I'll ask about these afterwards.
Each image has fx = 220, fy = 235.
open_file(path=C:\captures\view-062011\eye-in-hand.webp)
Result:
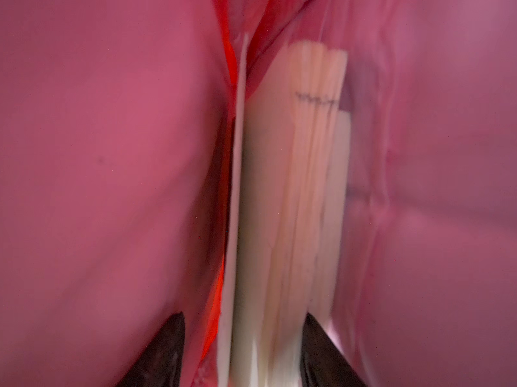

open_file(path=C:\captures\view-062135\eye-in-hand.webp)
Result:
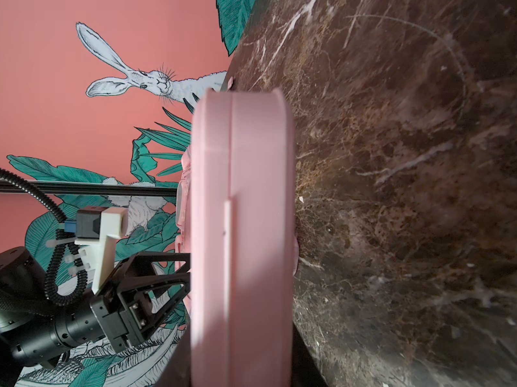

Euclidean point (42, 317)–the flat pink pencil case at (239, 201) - 314 millimetres
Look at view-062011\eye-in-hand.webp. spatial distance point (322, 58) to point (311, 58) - 3 millimetres
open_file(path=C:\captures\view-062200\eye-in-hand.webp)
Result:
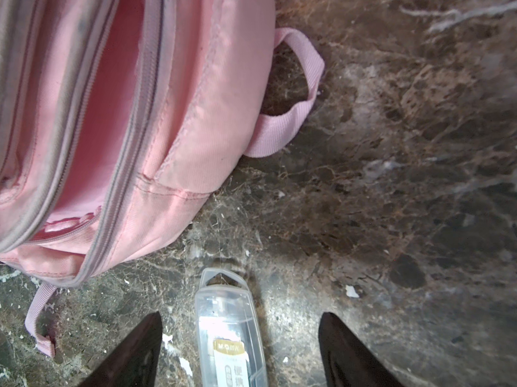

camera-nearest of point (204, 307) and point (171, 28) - point (171, 28)
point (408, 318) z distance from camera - 125 millimetres
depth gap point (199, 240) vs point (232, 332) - 27 millimetres
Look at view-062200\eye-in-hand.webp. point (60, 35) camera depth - 87 millimetres
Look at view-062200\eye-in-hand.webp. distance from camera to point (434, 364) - 121 millimetres
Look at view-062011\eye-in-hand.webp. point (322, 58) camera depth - 70 millimetres
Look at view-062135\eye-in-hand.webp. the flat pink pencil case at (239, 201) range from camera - 54 millimetres
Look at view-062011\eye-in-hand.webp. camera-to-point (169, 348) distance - 70 millimetres
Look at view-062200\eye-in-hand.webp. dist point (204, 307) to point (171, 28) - 149 millimetres
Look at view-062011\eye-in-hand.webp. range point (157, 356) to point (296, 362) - 49 millimetres
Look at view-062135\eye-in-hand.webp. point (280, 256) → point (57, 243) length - 281 millimetres
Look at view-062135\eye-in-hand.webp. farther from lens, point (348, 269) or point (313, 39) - point (313, 39)
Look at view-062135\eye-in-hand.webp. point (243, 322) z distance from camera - 55 millimetres
